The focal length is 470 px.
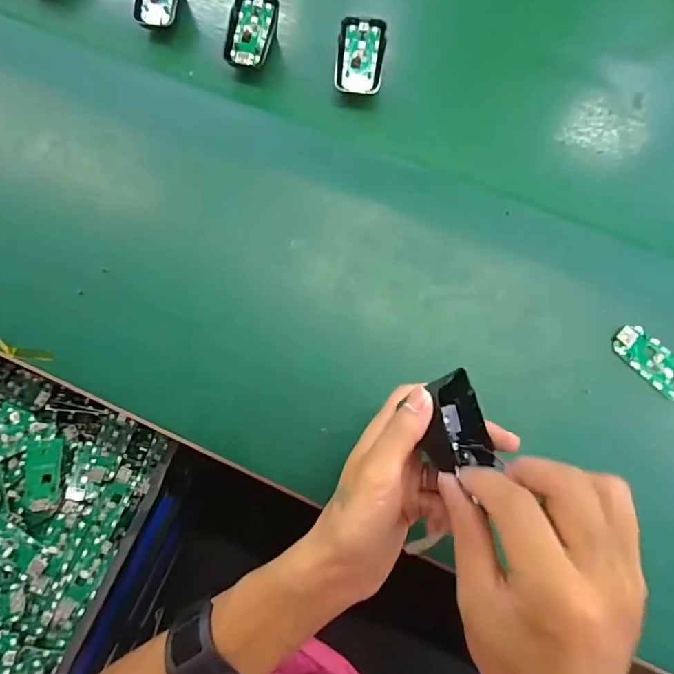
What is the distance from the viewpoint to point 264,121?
46.0 cm

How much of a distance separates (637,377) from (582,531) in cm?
22.0

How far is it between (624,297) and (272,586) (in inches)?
13.46

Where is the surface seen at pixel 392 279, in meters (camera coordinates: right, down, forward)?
(0.047, -0.049, 0.396)

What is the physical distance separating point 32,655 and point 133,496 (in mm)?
140

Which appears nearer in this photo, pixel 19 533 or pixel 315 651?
pixel 19 533

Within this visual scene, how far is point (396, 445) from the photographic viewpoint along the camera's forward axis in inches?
10.55

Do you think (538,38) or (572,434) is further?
(538,38)

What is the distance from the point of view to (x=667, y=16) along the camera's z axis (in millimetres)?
620

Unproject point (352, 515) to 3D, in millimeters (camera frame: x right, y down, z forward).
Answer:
(8, 96, 262)

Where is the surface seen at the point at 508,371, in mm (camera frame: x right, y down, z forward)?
(139, 27, 389)

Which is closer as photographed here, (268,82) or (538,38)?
(268,82)

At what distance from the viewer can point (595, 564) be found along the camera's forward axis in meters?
0.203

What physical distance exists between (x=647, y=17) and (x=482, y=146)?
0.869 feet

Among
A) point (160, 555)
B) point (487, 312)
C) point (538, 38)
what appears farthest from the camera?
point (538, 38)

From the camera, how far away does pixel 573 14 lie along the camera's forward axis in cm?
64.0

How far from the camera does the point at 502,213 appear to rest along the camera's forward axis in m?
0.410

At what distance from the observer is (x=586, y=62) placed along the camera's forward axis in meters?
0.691

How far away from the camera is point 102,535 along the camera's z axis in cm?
43.3

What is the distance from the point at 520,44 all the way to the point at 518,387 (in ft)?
1.855

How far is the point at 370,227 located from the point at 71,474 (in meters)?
0.365

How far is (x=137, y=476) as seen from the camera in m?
0.454

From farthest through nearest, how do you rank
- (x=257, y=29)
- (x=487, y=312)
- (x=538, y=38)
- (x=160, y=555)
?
1. (x=538, y=38)
2. (x=160, y=555)
3. (x=257, y=29)
4. (x=487, y=312)
